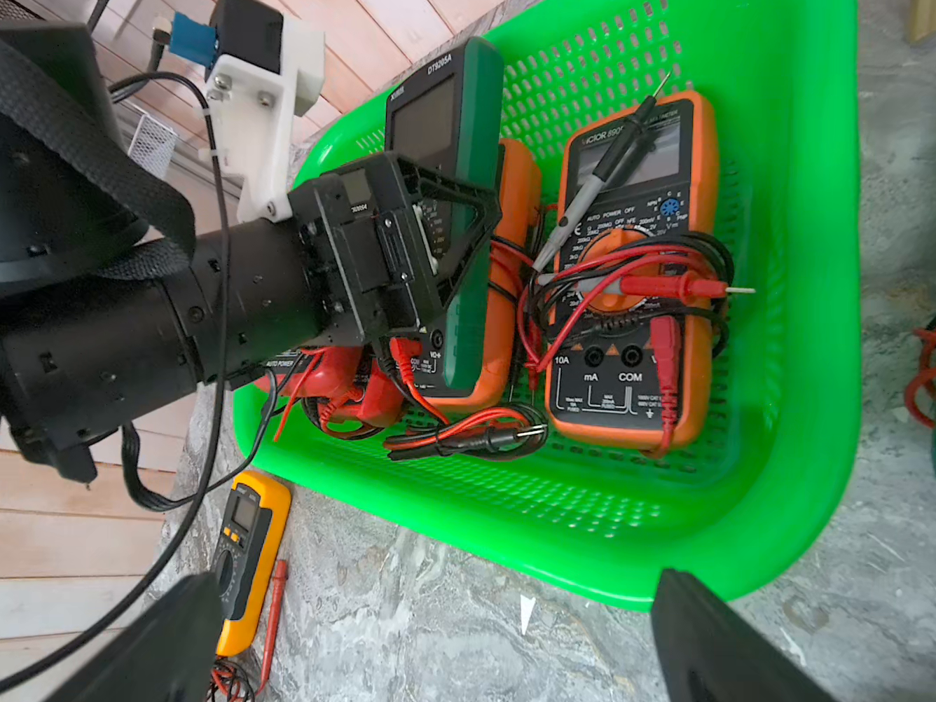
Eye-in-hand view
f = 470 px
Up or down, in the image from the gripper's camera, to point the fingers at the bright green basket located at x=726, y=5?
Needs to go up.

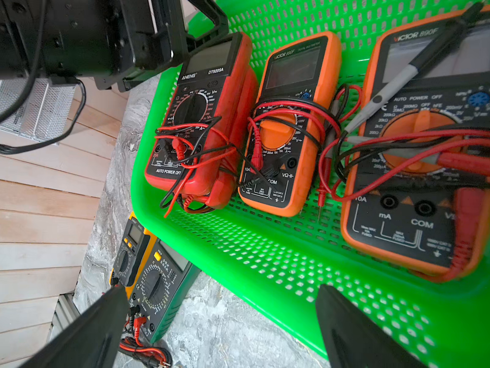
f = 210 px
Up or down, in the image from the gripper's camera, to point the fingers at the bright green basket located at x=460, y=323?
Needs to go down.

